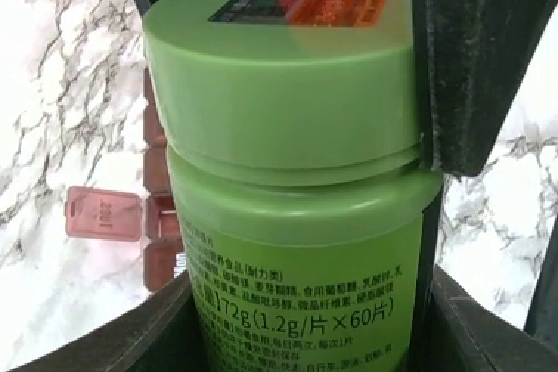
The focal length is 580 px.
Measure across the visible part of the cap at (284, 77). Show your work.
Actual size: about 3.8 cm
Edges: (154, 86), (412, 69)
Size in pixels = sqrt((412 - 154)^2 + (86 - 69)^2) = 259 px
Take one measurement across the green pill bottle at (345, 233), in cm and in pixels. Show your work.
Actual size: about 4.4 cm
Edges: (188, 261), (437, 218)
Size in pixels = sqrt((437 - 188)^2 + (261 - 218)^2) = 253 px
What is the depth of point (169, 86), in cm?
8.2
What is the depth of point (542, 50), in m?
0.417
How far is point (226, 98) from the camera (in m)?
0.076
